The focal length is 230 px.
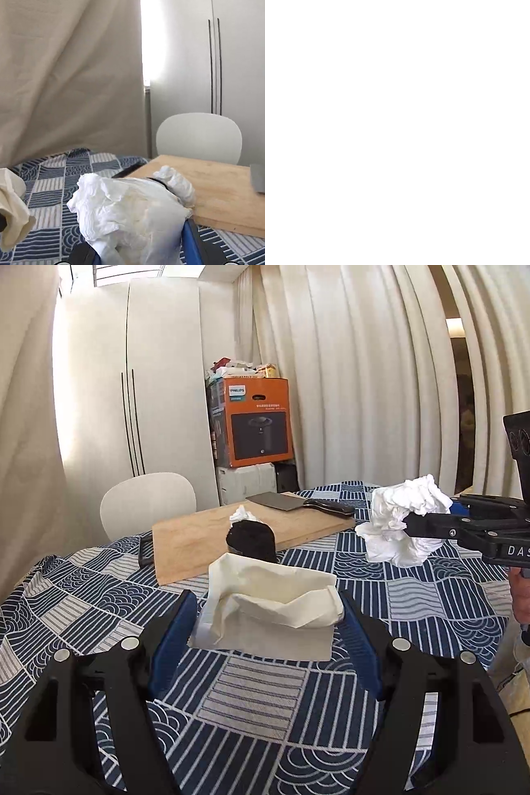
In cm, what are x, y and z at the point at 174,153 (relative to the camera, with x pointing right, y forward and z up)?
(18.9, 100.0, -9.1)

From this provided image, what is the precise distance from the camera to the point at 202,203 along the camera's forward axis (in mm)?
343

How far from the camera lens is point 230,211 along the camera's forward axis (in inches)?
12.16

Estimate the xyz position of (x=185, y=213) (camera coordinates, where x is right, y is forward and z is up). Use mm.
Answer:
(27, 109, -41)

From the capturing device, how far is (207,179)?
431 mm

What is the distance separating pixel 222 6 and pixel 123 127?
3.453 ft

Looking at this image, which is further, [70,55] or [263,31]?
[263,31]

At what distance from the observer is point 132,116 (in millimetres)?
1140

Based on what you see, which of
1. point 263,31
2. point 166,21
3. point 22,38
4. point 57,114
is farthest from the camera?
point 166,21

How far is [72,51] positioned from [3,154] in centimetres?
41.2

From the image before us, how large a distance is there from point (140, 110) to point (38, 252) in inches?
40.30

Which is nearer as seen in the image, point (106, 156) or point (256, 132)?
point (106, 156)

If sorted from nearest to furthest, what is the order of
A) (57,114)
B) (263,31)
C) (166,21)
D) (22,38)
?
1. (22,38)
2. (57,114)
3. (263,31)
4. (166,21)

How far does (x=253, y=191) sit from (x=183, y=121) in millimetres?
672

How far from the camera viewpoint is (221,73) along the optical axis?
1.363m

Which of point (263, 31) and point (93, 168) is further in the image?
point (263, 31)

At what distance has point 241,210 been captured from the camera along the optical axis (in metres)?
0.306

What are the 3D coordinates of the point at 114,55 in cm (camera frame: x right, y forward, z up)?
(-7.9, 98.1, 34.6)

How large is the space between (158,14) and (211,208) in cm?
150.3

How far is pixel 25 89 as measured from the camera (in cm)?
56.3

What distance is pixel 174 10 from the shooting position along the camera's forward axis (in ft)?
4.634

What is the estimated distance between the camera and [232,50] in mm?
1293

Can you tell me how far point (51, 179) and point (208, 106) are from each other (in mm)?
1198
